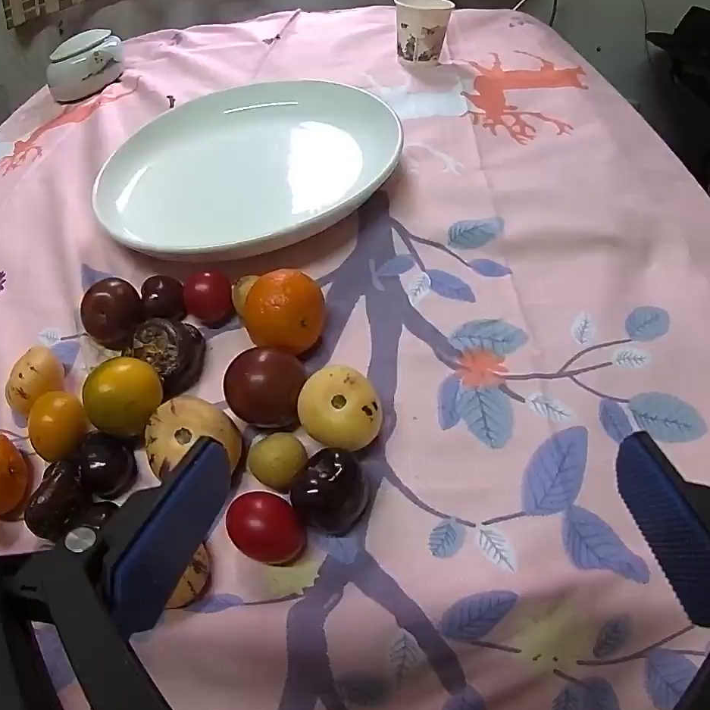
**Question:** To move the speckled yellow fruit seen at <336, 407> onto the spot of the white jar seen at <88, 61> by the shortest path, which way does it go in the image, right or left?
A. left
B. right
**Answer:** A

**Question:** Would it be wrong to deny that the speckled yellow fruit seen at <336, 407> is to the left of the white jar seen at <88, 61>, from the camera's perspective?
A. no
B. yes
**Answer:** A

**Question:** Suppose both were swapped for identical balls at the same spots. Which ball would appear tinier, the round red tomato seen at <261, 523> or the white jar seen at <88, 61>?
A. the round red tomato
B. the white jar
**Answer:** B

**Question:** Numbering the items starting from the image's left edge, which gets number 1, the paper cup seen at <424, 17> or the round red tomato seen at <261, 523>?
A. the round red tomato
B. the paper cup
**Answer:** A

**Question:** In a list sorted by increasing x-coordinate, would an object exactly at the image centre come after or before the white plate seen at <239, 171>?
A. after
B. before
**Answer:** A

